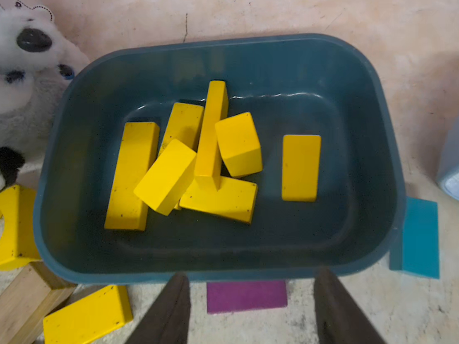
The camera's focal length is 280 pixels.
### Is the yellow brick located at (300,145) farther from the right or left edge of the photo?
Left.

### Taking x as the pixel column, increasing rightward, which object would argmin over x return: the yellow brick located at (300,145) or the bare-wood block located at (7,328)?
The bare-wood block.

